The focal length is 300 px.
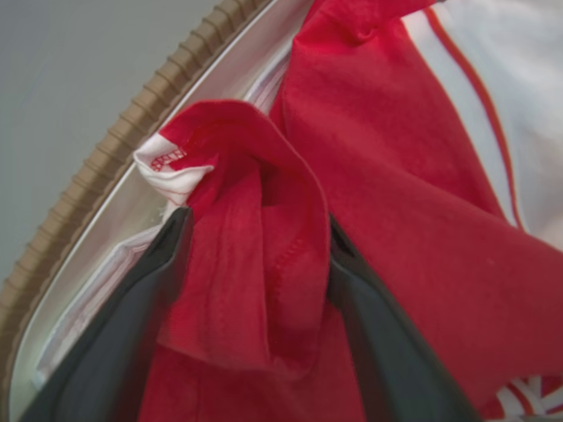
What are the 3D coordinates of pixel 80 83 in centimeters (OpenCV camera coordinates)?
(-18.5, -11.9, 24.4)

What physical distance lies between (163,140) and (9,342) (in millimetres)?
84

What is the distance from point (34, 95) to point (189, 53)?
249 millimetres

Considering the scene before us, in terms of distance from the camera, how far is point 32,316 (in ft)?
0.288

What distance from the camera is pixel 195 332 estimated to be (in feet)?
0.278

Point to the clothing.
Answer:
[255,276]

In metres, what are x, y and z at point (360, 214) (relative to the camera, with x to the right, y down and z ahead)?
(0.027, 0.001, 0.106)

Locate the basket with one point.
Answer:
(99, 168)

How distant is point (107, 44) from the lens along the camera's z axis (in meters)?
0.252

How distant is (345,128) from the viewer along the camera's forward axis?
11.5 centimetres

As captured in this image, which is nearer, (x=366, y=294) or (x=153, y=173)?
(x=366, y=294)

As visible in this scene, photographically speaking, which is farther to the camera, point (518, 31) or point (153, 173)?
point (518, 31)

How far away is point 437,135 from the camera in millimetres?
114

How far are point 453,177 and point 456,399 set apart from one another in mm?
80

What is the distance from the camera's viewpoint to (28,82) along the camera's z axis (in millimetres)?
240

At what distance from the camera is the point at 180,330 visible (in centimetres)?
8.5

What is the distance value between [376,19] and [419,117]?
0.151ft

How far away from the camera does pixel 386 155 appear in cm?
11.4
